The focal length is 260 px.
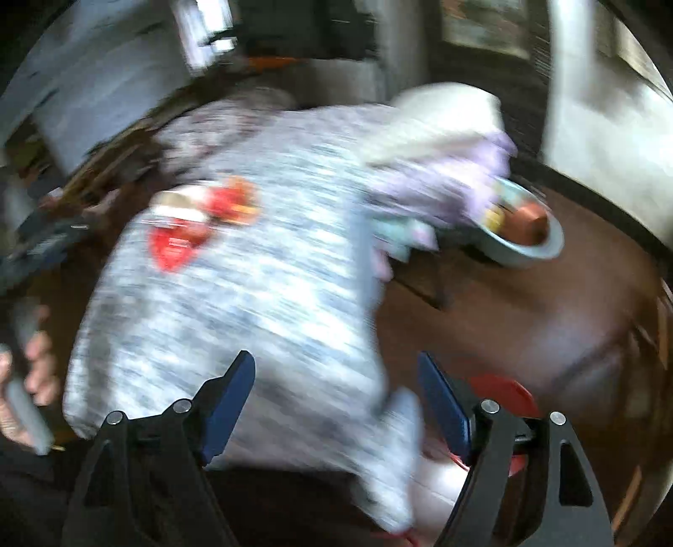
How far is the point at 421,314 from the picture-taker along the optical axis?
74.6 centimetres

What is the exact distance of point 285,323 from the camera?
8.81 inches

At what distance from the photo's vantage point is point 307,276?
25.0 cm

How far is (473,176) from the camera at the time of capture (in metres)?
0.414

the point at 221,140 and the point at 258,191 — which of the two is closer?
the point at 258,191

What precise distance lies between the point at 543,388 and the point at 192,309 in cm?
83.8

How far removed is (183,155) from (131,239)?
890 mm

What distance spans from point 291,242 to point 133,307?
256 millimetres

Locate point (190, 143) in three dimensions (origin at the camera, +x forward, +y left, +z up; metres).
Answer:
(1.009, 0.745, 0.727)

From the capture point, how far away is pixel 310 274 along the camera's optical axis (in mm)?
250

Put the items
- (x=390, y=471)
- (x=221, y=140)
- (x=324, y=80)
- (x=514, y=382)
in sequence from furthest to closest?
1. (x=324, y=80)
2. (x=221, y=140)
3. (x=514, y=382)
4. (x=390, y=471)

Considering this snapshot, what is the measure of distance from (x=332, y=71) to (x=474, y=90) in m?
0.962

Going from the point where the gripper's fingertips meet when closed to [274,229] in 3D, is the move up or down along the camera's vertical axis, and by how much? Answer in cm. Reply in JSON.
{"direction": "up", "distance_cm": 10.7}

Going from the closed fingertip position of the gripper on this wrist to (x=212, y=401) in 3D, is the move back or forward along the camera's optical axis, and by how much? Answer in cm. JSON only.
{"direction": "back", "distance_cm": 5.4}

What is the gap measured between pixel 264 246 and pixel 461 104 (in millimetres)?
567

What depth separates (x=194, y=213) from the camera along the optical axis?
309 mm

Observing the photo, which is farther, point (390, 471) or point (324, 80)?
point (324, 80)

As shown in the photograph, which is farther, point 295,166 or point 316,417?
point 295,166

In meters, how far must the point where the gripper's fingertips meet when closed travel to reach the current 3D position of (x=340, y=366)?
0.070

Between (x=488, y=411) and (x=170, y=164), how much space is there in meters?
1.525

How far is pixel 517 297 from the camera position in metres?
0.704

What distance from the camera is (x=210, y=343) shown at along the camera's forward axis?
22.7 centimetres

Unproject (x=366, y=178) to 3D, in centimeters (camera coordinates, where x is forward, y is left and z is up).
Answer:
(52.6, -6.1, 23.6)

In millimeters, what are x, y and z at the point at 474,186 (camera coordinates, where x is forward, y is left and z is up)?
(404, -251, 186)

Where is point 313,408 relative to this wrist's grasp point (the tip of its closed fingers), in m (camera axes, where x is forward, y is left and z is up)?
(0.049, 0.019, -0.054)

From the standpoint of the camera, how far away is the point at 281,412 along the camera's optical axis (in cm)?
18.0

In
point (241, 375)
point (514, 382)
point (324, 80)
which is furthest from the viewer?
point (324, 80)
